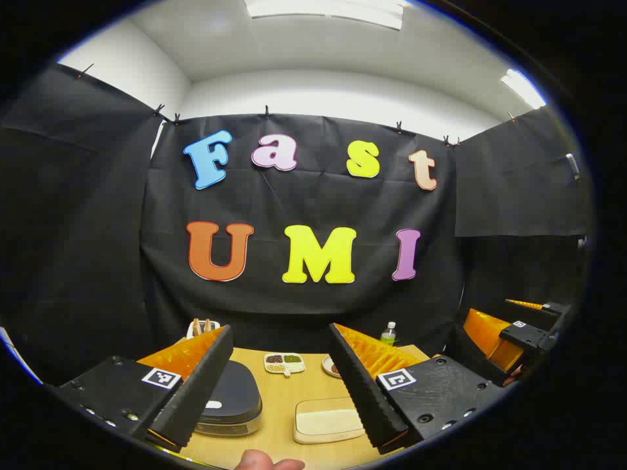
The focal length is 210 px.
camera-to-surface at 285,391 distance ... 47 centimetres
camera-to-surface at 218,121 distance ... 91 centimetres
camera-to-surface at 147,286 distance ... 74 centimetres
